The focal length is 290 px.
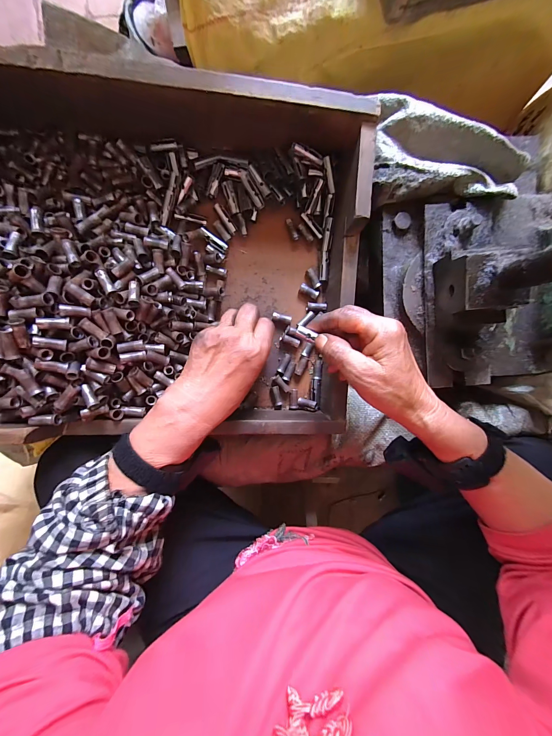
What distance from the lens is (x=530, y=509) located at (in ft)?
0.824

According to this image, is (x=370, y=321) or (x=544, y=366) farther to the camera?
(x=544, y=366)

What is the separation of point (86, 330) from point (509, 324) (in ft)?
1.529

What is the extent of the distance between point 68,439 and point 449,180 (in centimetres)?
50.6

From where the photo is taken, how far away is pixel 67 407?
0.282 m

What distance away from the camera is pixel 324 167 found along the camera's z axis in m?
0.325

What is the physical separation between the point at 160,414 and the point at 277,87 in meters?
0.319

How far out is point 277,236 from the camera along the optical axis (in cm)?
35.5

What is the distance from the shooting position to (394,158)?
0.311 metres

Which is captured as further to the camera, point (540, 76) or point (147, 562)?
point (540, 76)

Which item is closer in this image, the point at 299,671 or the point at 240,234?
the point at 299,671

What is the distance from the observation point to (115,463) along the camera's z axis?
27.5 cm

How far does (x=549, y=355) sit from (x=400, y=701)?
0.363 m

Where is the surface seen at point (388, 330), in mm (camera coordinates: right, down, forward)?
(94, -31, 241)

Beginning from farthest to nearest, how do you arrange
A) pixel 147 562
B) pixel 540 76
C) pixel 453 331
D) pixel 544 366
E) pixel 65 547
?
1. pixel 540 76
2. pixel 544 366
3. pixel 453 331
4. pixel 147 562
5. pixel 65 547

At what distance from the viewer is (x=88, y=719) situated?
19.0cm

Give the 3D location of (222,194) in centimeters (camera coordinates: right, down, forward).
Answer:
(-6.4, -20.5, 34.4)

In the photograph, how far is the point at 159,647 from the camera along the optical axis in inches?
9.54

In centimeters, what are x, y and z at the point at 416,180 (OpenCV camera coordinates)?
(15.0, -19.9, 30.8)

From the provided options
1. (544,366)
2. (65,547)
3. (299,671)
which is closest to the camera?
(299,671)

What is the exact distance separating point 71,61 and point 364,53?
1.191ft

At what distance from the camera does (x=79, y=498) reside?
25.8 cm

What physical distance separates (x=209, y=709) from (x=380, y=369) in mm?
269
